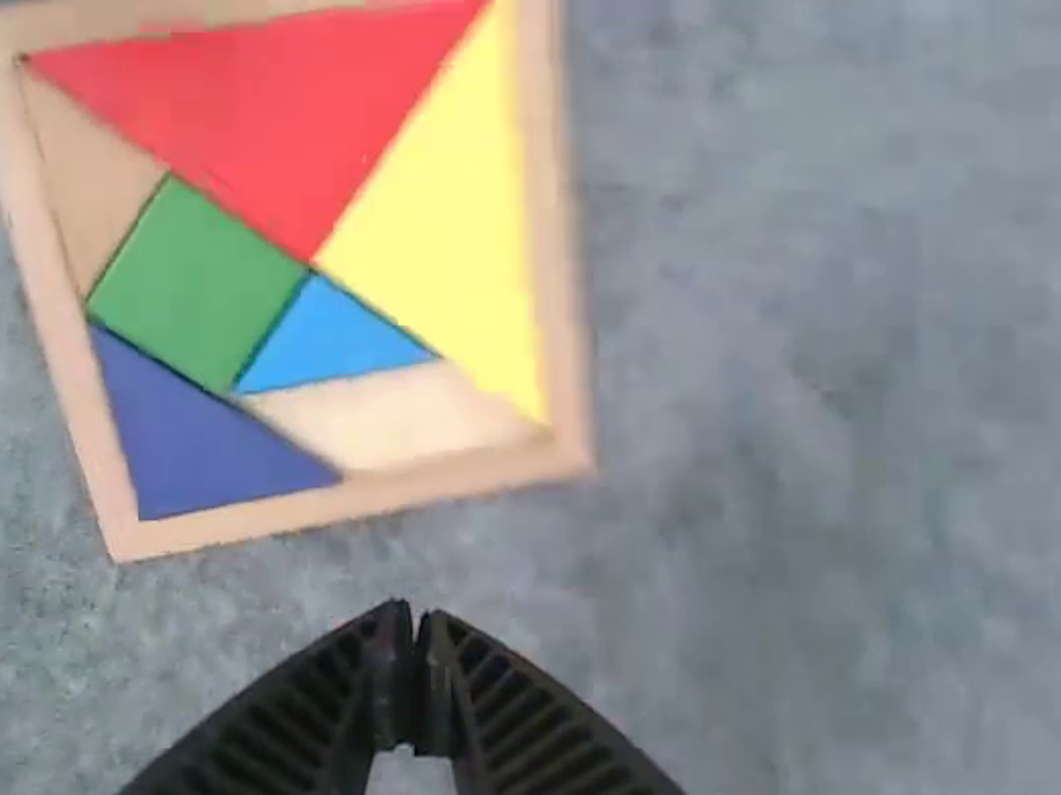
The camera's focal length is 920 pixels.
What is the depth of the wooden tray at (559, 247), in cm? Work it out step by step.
Physical span ≈ 13.2 cm
Edges: (25, 285), (576, 242)
Apparent span = sqrt((576 - 25)^2 + (285 - 242)^2) = 553 px
Distance from the camera = focal length * physical span / apparent span = 920 * 13.2 / 553 = 22.0 cm
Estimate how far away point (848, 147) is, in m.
0.239
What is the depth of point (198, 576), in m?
0.244
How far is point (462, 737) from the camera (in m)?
0.107
